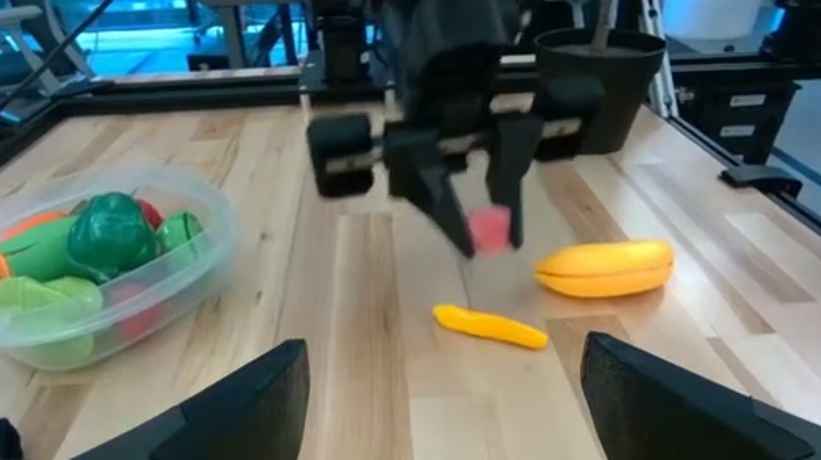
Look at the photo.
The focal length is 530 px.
If the image is split into two equal columns numbered 0 and 1 from the left, which holds the pepper at pixel (113, 244), column 1 or column 0?
a. column 1 b. column 0
b
Going by the picture, should the tupperware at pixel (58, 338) be shifted left or right to make it less off-centre?
a. left b. right
b
In a right-to-left scan of the image, is the pepper at pixel (113, 244) met after or before the midpoint?
a. before b. after
b
